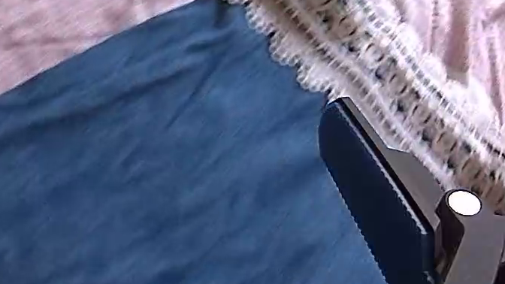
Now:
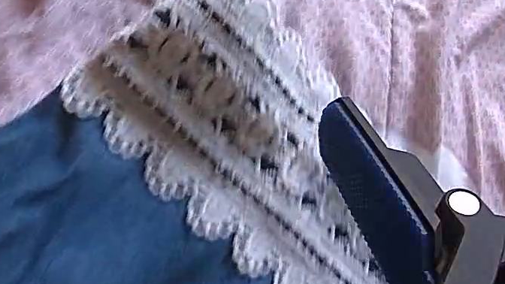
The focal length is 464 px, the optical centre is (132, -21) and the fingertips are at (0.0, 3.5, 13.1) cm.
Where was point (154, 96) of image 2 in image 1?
out of view
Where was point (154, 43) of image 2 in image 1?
out of view
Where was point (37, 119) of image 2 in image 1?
[200, 4]
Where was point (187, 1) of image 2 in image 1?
out of view
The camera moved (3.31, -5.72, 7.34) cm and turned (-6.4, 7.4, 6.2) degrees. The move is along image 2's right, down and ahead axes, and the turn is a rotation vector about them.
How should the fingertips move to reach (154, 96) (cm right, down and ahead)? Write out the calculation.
Same point in image 1: out of view, so can't triangulate
Depth ~ 13.6 cm
Right of the camera = (x - centre x) * depth / focal length = (154 - 132) * 13.6 / 464 = 0.6 cm
Down from the camera = (y - centre y) * depth / focal length = (96 - (-21)) * 13.6 / 464 = 3.4 cm
Offset = (right, down, depth) - fingertips = (0.6, 3.4, 13.6) - (0.0, 3.5, 13.1) = (0.6, -0.1, 0.5) cm
Between the fingers? maybe
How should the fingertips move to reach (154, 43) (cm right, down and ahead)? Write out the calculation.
Same point in image 1: out of view, so can't triangulate
Depth ~ 13.6 cm
Right of the camera = (x - centre x) * depth / focal length = (154 - 132) * 13.6 / 464 = 0.6 cm
Down from the camera = (y - centre y) * depth / focal length = (43 - (-21)) * 13.6 / 464 = 1.9 cm
Offset = (right, down, depth) - fingertips = (0.6, 1.9, 13.6) - (0.0, 3.5, 13.1) = (0.6, -1.6, 0.5) cm
Between the fingers? maybe
